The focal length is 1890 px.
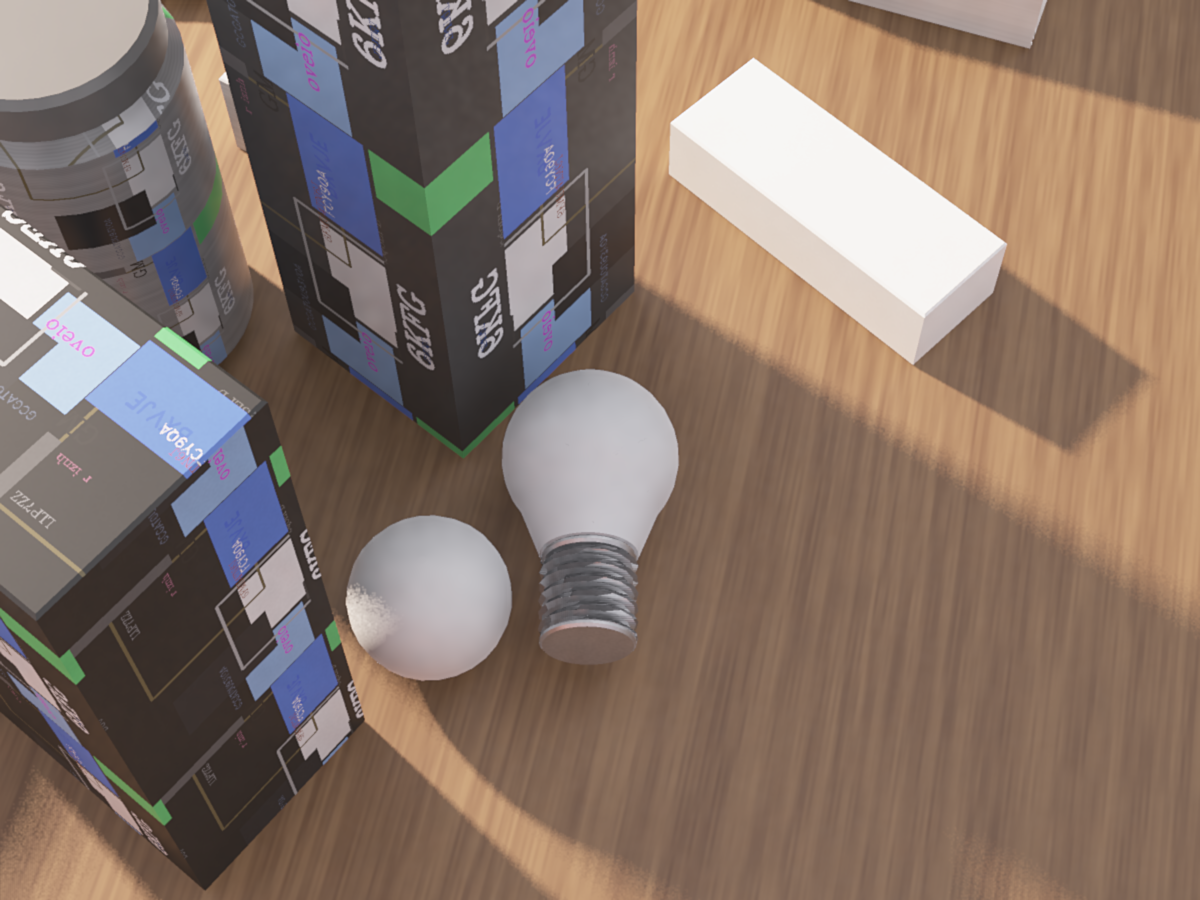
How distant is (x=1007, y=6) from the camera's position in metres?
0.601

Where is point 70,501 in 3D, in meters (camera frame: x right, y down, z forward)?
(-0.098, 0.010, 0.349)

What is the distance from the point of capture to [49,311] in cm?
37.0

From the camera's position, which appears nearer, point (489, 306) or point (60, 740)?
point (60, 740)

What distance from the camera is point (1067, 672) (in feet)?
1.649

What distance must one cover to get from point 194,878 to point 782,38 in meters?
0.325

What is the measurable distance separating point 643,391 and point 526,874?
0.424ft

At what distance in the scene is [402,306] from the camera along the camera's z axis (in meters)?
0.489

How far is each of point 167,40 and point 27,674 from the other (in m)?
0.162

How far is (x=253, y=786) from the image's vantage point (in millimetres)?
461

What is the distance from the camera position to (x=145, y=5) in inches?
17.84

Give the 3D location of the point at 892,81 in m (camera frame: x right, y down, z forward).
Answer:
(0.094, -0.119, 0.607)

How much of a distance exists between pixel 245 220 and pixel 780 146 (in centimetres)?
16.5

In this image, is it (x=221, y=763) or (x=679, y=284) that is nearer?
(x=221, y=763)

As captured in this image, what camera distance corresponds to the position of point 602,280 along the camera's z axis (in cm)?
54.2

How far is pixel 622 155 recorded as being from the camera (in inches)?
19.85
